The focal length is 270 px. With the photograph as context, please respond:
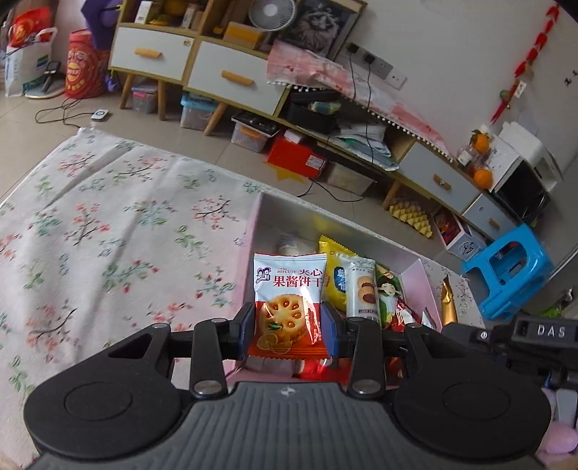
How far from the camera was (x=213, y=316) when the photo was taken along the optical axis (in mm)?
182

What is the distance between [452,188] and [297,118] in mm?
622

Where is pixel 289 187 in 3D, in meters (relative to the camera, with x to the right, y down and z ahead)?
(0.012, -0.187, 0.842)

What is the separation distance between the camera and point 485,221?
93.1 centimetres

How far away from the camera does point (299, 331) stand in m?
0.125

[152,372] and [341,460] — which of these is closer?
[341,460]

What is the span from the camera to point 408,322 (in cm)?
18.9

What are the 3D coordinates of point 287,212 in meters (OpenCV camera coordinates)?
(0.001, -0.032, 0.253)

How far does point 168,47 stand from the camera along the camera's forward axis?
23.23 inches

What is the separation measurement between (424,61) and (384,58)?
16.3 centimetres

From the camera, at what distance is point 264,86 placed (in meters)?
0.687

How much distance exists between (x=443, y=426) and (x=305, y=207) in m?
0.227

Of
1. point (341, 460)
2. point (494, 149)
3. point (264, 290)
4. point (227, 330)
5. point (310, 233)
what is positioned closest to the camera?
point (341, 460)

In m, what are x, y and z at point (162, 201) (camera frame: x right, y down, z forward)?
(-0.113, -0.041, 0.226)

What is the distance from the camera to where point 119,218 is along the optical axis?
0.641 ft

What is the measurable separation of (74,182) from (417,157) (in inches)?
35.98

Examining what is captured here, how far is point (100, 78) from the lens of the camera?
2.263 ft

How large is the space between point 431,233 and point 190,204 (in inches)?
42.20

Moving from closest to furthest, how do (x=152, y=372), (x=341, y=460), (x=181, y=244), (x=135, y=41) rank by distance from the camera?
1. (x=341, y=460)
2. (x=152, y=372)
3. (x=181, y=244)
4. (x=135, y=41)

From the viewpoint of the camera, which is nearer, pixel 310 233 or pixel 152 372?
pixel 152 372

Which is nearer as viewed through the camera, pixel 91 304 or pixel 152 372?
pixel 152 372

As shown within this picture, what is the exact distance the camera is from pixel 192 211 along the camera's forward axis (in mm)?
236

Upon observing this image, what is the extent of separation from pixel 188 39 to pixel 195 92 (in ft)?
0.591
